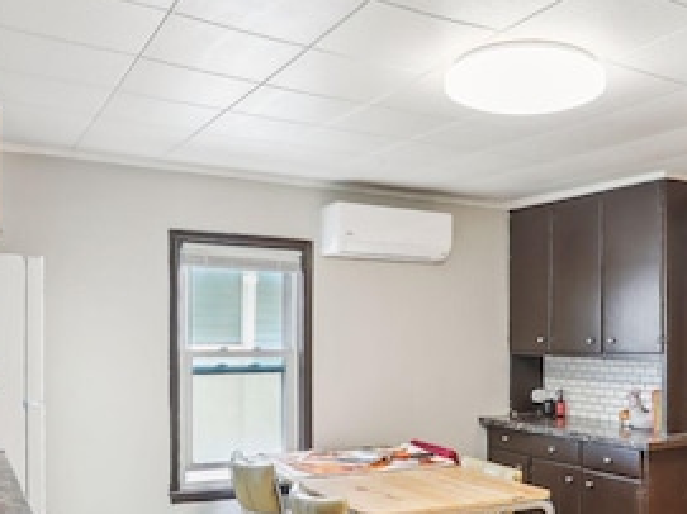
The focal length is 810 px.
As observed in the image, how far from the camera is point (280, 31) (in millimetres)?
2624

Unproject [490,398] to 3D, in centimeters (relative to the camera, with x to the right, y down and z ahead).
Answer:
(101, 97, 543)

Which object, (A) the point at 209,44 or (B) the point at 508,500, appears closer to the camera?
(A) the point at 209,44

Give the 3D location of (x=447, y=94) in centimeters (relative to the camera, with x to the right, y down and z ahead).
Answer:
(40, -60, 311)

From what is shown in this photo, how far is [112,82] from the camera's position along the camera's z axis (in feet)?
10.6

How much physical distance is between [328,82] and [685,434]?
2749 mm

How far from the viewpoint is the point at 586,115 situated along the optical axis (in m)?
3.34

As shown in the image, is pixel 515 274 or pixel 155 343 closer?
pixel 155 343

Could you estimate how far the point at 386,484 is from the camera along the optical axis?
363 centimetres

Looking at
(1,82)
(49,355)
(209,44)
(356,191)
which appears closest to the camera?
(209,44)

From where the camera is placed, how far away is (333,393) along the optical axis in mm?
4921

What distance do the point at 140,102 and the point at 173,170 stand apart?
1.21m

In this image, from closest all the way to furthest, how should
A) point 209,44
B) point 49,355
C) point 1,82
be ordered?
point 209,44, point 1,82, point 49,355

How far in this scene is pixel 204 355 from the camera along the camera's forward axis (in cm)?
475

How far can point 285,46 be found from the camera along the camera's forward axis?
2.75 meters

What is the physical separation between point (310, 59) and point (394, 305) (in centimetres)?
252

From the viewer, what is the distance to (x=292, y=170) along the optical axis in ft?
15.4

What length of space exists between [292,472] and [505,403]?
2.03 meters

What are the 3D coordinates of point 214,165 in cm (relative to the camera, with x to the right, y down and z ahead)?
(-67, -47, 463)

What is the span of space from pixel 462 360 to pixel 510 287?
64 centimetres

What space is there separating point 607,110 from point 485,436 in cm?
279

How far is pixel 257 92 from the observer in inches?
128

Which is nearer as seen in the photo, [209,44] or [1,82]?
[209,44]
